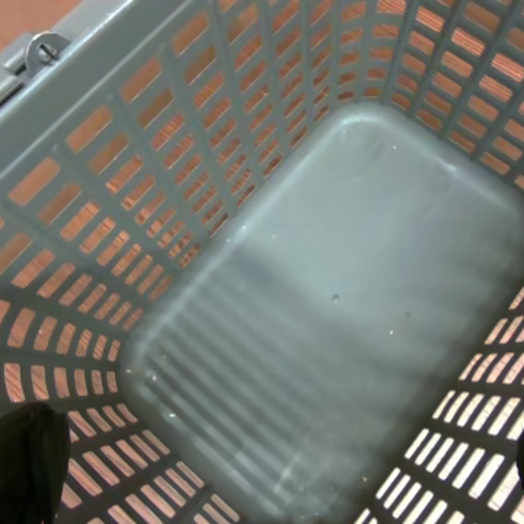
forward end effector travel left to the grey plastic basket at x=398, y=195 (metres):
0.353
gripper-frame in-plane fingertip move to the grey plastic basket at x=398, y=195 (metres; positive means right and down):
0.104, 0.065
